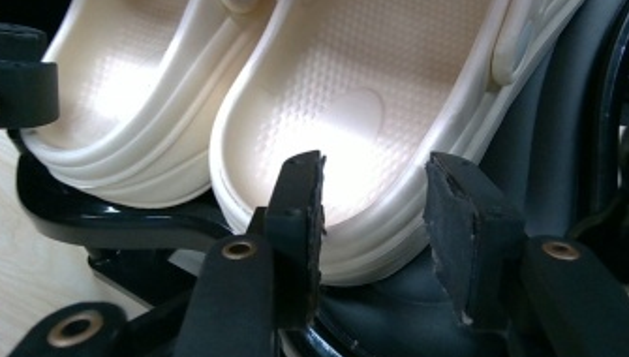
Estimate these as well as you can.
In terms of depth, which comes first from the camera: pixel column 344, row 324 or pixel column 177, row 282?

That's pixel column 344, row 324.

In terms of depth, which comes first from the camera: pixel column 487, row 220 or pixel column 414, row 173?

That's pixel column 487, row 220.

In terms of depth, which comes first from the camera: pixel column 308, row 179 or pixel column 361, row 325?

That's pixel column 308, row 179.

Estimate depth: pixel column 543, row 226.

About 150 millimeters.

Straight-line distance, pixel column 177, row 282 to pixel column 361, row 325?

168 millimeters

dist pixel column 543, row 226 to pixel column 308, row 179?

Around 108 millimeters.

